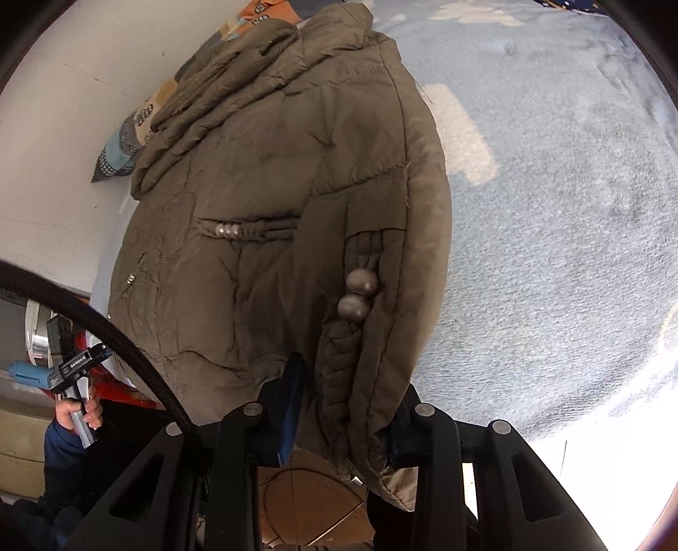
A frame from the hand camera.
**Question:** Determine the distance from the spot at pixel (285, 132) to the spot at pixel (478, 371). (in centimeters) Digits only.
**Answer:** 19

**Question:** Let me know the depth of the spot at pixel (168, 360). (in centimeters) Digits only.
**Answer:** 18

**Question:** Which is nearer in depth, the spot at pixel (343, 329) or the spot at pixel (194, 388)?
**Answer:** spot at pixel (343, 329)

